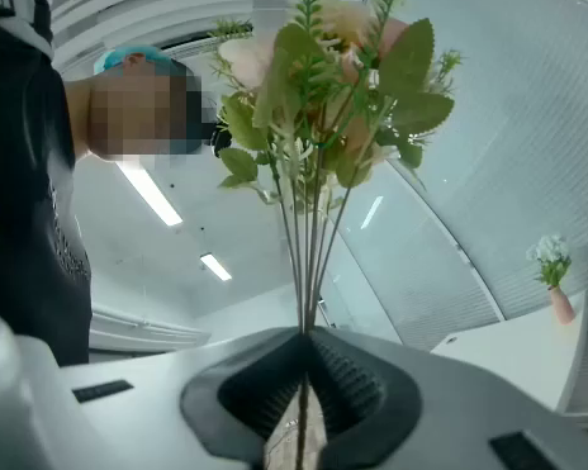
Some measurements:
real distance the surface at (x=200, y=210) to the surface at (x=131, y=251) = 1.4 meters
range to the surface at (x=200, y=210) = 2.8 meters
depth reading for the surface at (x=392, y=324) = 1.6 meters
the surface at (x=397, y=214) observed depth = 1.1 meters
the surface at (x=131, y=251) range from camera = 2.6 meters
farther from camera (the surface at (x=413, y=280) vs the surface at (x=246, y=280)) = the surface at (x=246, y=280)
